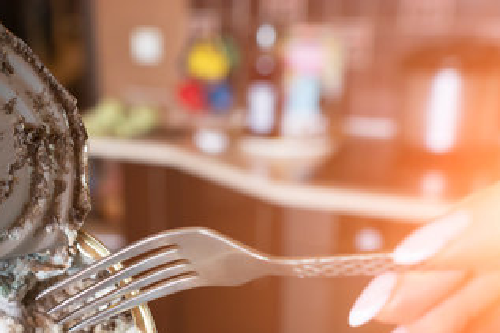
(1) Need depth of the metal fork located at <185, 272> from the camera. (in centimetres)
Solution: 27.8 cm
